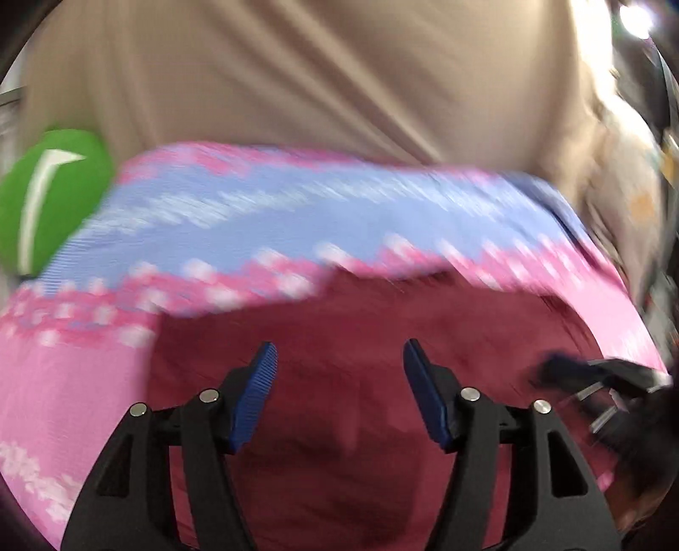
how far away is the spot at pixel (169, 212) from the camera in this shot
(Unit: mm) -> approximately 364 millimetres
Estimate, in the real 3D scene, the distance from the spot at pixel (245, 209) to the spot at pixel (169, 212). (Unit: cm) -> approximately 13.9 centimetres
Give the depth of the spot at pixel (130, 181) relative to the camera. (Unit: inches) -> approximately 13.7 inches
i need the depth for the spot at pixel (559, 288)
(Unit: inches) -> approximately 14.5 inches
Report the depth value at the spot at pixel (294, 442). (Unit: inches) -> approximately 5.9 inches
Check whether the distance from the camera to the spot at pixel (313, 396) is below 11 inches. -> yes
